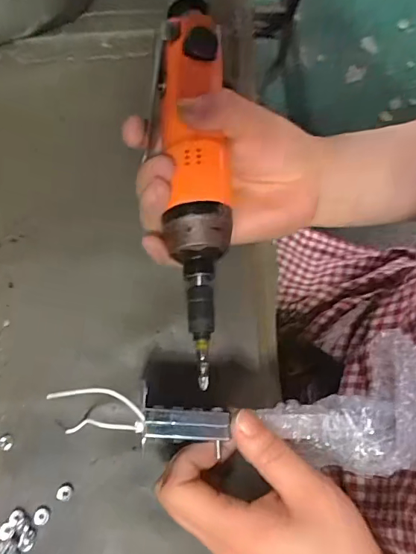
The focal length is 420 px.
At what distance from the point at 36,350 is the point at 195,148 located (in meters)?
0.16

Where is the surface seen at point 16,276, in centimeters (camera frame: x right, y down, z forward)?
(-13.8, 0.0, 28.4)

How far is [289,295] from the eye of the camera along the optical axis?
444 millimetres

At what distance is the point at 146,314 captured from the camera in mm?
287

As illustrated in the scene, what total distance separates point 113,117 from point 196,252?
17.3cm

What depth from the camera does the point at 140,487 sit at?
246 mm

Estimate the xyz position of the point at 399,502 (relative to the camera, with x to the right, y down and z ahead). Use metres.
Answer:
(0.105, 0.127, 0.233)

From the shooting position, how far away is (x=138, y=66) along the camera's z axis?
363mm

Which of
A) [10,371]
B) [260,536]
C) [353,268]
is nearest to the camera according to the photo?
[260,536]

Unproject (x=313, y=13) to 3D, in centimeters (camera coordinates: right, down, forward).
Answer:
(28.7, -75.9, 148.5)

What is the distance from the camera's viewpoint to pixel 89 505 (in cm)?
23.5

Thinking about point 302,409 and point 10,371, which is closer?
point 302,409

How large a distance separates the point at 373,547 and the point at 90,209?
0.910 feet

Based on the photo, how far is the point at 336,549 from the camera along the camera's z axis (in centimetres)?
18.6

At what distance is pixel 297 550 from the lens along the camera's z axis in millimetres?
181

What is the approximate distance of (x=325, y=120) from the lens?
1.41 metres

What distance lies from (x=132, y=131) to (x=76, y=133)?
0.11 metres

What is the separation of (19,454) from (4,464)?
0.01 metres

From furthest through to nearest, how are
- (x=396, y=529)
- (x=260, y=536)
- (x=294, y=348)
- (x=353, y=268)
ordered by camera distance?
(x=353, y=268)
(x=294, y=348)
(x=396, y=529)
(x=260, y=536)

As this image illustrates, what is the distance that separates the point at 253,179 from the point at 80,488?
222 mm

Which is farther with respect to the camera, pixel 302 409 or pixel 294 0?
pixel 294 0

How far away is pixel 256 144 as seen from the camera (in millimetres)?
264
